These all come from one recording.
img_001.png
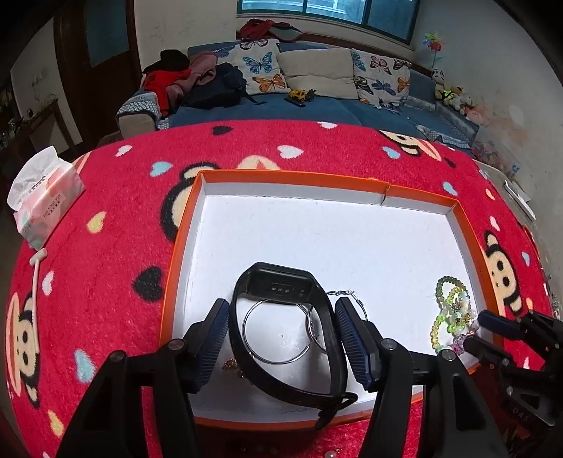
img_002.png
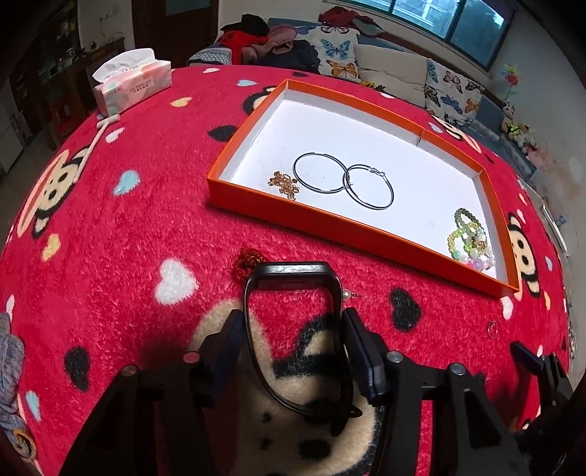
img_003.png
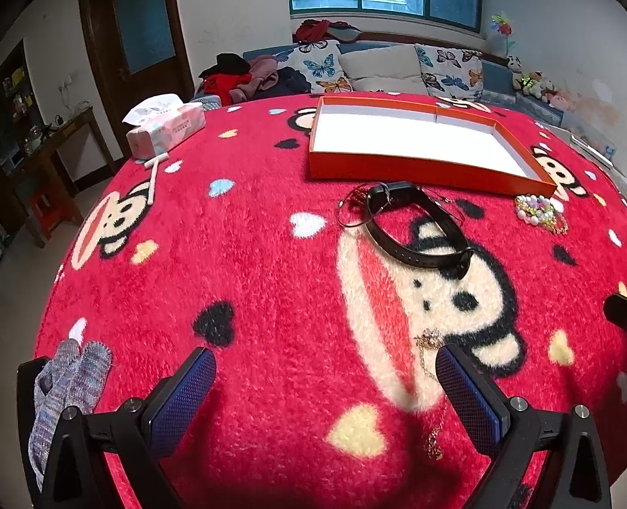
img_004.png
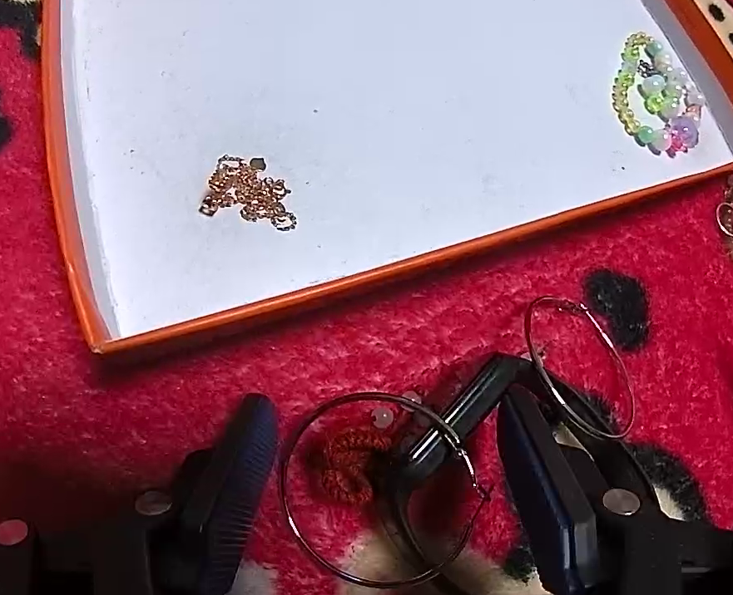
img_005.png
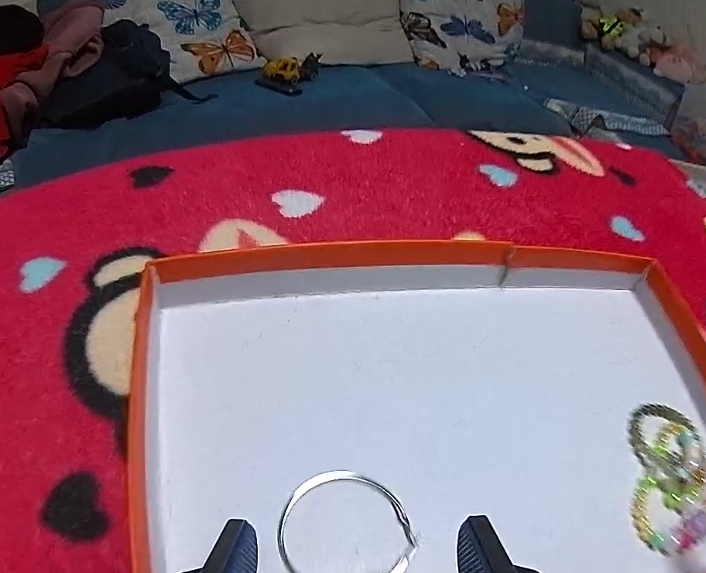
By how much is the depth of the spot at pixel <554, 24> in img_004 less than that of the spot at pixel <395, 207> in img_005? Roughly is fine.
11 cm
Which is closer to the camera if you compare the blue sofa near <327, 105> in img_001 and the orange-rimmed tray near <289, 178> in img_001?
The orange-rimmed tray
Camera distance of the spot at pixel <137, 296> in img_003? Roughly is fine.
About 18 cm
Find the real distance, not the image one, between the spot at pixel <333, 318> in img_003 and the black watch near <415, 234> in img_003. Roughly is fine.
About 10 cm
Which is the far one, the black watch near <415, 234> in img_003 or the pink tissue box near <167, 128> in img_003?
The pink tissue box
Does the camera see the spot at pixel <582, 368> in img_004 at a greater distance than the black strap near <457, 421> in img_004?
Yep
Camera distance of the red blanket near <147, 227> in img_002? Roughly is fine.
About 14 cm
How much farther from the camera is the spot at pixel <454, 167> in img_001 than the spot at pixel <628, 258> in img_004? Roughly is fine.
12 cm
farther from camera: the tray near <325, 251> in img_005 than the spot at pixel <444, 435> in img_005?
Yep
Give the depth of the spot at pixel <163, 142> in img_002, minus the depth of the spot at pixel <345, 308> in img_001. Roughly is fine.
8 cm
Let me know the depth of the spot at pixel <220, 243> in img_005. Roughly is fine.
About 26 cm
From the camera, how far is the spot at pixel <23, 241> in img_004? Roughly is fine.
About 12 cm
